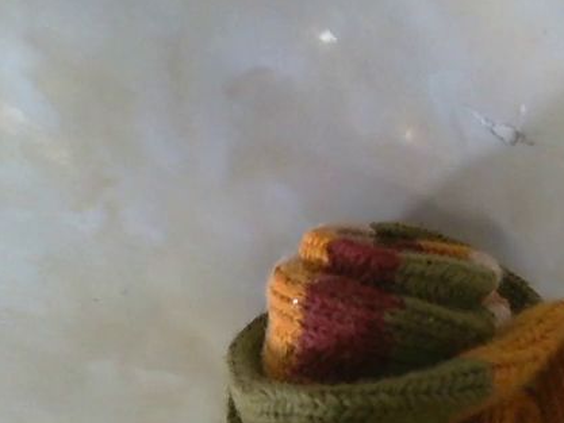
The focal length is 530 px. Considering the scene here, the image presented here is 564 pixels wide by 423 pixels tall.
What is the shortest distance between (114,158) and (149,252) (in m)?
0.016

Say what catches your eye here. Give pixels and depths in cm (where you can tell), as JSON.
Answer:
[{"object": "olive-and-orange sock", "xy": [368, 376]}, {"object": "olive sock roll", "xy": [382, 335], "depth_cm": 5.8}]

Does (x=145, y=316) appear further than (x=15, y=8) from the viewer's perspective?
Yes

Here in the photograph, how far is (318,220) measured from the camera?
0.090 meters

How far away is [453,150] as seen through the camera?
87 mm

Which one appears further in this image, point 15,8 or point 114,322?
point 114,322

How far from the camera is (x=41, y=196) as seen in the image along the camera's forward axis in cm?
8.4

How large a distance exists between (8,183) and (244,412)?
0.166ft

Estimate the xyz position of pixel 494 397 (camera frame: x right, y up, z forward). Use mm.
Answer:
(24, -21, 57)

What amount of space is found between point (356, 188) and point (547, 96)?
0.034 metres

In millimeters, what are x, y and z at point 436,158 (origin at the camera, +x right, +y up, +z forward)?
(26, 9, 87)

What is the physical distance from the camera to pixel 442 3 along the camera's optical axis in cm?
7.7

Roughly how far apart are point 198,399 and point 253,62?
2.55 inches

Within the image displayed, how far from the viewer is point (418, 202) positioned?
9.0cm

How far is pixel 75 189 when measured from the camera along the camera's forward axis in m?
0.084

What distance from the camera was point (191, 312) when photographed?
95mm

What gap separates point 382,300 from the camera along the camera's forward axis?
0.196 feet
